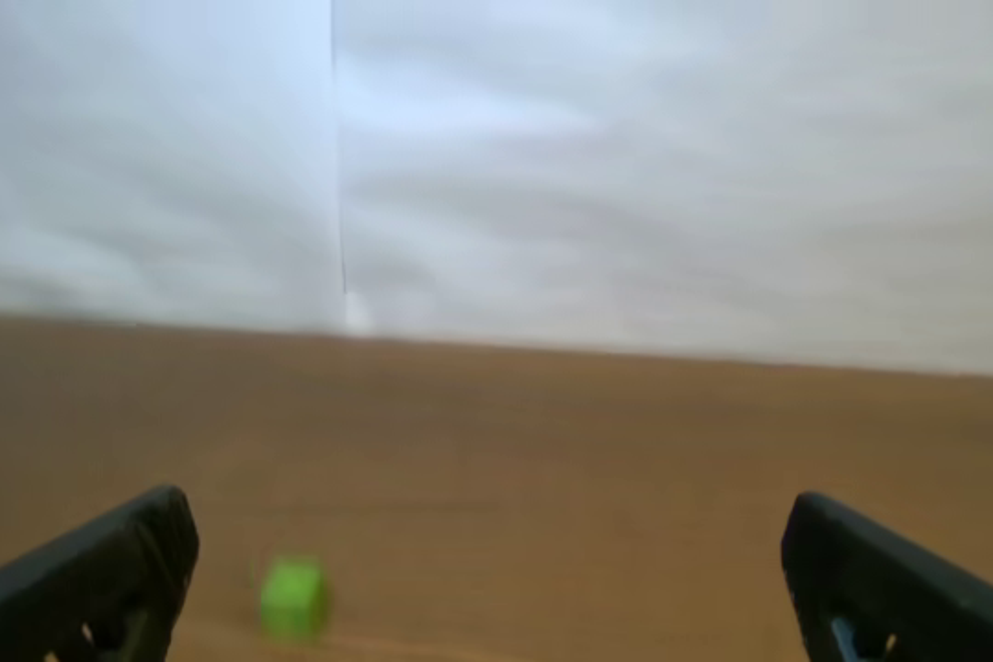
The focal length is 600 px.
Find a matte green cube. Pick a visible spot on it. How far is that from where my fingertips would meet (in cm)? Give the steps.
Where the fingertips would meet: pixel (488, 522), depth ≈ 9.9 cm
Matte green cube: pixel (295, 582), depth ≈ 32.0 cm
Forward = object depth - fingertip depth = 32.0 - 9.9 = 22.1 cm
Right of the fingertips ≈ -10.2 cm
Down from the fingertips ≈ 10.0 cm
Straight-line distance = sqrt(forward^2 + right^2 + down^2) = sqrt(22.1^2 + (-10.2)^2 + 10.0^2) = 26.3 cm
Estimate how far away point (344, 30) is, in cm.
57.0
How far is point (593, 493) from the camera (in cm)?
43.6
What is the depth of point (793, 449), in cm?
49.3
